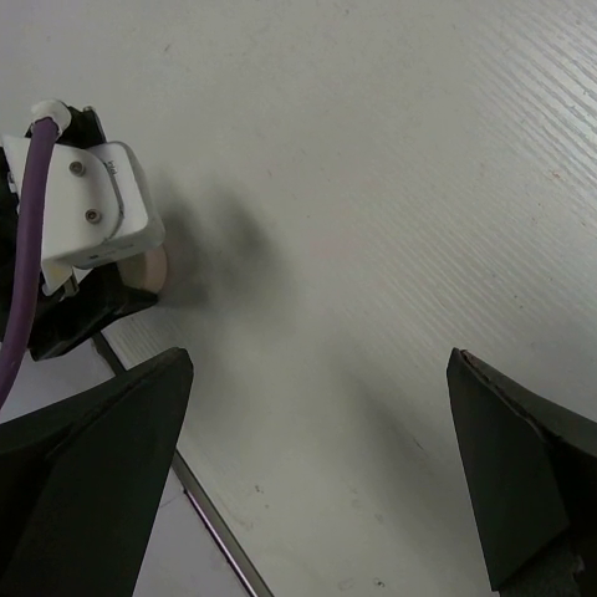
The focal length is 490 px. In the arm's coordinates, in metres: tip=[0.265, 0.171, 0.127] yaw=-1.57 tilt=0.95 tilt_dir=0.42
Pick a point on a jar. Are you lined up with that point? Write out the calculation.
Jar: at (153, 268)
Going straight down, the gripper lands at: (437, 329)
Error right in the image: about -0.199 m
Error up in the image: about 0.032 m
Image right, in the arm's axes = (cos(yaw), sin(yaw)) = (cos(-1.57), sin(-1.57)) = (0.001, -1.000)
Image up, in the arm's axes = (-sin(yaw), cos(yaw)) = (1.000, 0.001)
Move = error right * image right + error up * image up = -0.199 * (0.001, -1.000) + 0.032 * (1.000, 0.001) = (0.032, 0.199) m
Goal = tip + move = (0.265, 0.171) + (0.032, 0.199) = (0.297, 0.370) m
Length of the move = sqrt(0.032^2 + 0.199^2) = 0.202 m
Lined up (within 0.02 m)? 0.202 >= 0.02, so no
